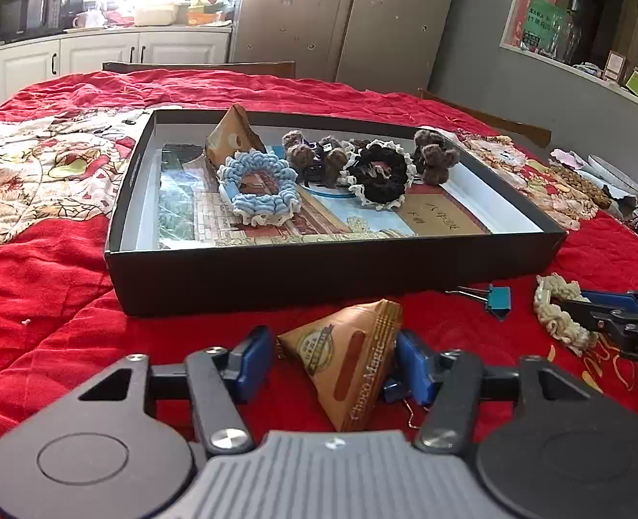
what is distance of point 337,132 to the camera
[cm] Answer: 36.3
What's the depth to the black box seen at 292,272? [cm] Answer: 17.6
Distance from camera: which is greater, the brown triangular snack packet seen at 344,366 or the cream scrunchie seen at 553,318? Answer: cream scrunchie
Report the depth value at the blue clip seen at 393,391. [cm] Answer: 15.3
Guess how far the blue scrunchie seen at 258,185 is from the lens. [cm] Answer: 25.5
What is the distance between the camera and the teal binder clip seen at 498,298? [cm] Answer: 22.1
